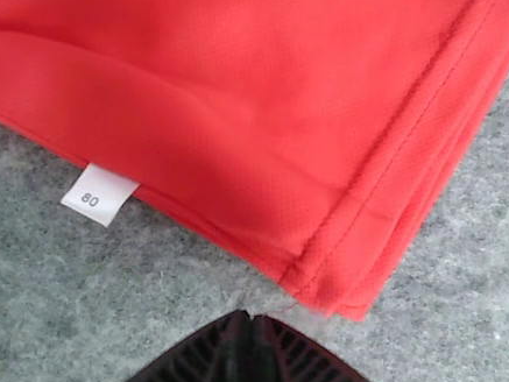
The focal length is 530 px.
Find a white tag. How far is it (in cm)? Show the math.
Location: (98, 196)
Endpoints: (76, 181), (121, 205)
Size in pixels = sqrt((121 - 76)^2 + (205 - 181)^2) = 51 px
True size: about 1.6 cm
Depth = focal length * true size / size in pixels = 530 * 1.6 / 51 = 16.6 cm
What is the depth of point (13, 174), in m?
0.176
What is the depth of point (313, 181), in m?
0.165
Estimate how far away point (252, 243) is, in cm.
16.6
